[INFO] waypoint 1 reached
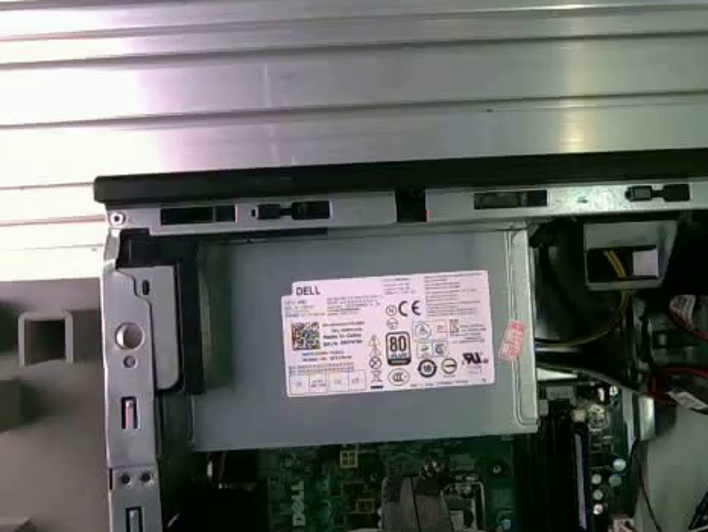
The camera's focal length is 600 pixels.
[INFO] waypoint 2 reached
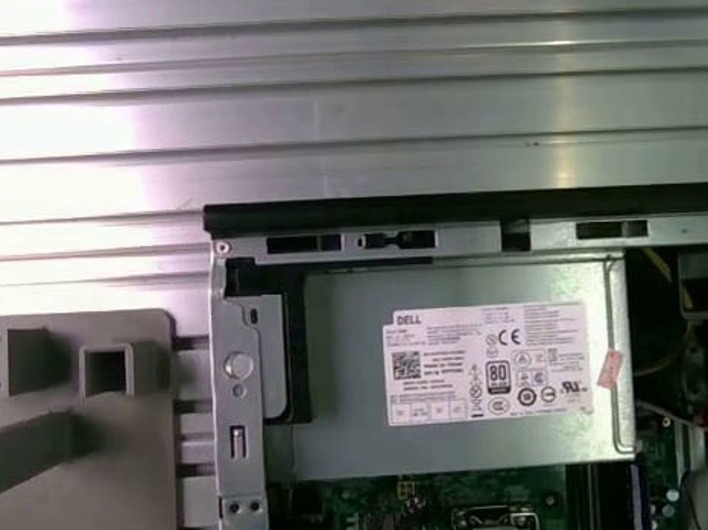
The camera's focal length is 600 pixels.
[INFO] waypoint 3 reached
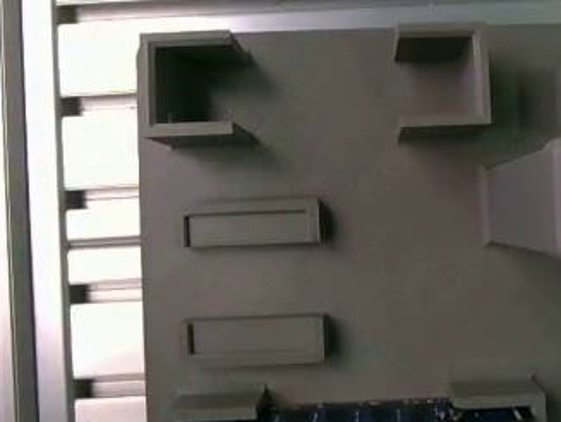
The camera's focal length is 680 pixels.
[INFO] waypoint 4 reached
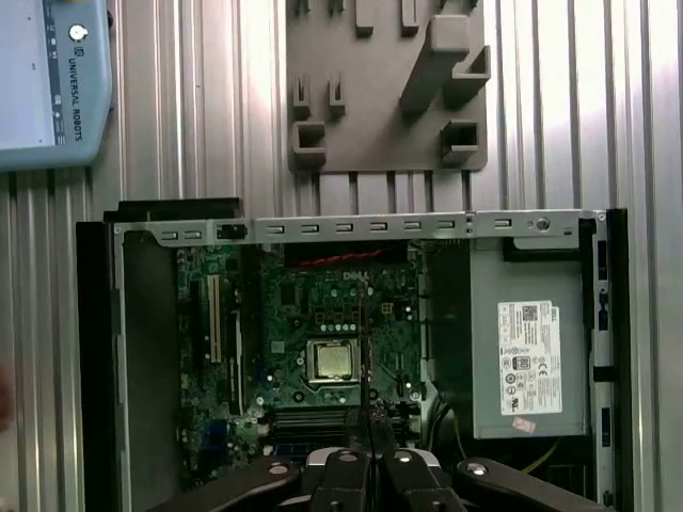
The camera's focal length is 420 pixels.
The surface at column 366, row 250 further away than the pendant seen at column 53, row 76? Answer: No
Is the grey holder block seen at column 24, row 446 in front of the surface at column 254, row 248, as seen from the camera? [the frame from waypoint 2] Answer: No
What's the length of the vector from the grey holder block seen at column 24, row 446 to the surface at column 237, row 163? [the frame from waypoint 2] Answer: Approx. 20.3 centimeters
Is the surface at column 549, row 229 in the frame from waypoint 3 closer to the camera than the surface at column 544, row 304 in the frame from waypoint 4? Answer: Yes
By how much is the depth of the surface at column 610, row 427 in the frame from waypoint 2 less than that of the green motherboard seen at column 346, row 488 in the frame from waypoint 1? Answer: 14.0 centimeters
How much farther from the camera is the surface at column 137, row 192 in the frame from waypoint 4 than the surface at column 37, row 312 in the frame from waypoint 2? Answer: 6.3 centimeters
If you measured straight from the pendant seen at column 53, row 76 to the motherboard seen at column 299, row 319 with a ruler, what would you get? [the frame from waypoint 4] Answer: Approx. 33.7 centimeters
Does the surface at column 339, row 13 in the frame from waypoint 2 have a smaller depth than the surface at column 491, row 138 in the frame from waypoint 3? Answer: No
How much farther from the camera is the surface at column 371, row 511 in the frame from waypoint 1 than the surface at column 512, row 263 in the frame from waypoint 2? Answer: 13.4 centimeters
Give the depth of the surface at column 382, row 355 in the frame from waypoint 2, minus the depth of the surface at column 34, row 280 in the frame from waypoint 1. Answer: -15.7 centimeters
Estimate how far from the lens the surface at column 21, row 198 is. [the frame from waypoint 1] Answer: Approx. 38.5 centimeters
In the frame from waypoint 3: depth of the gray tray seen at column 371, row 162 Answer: Approx. 27.9 centimeters
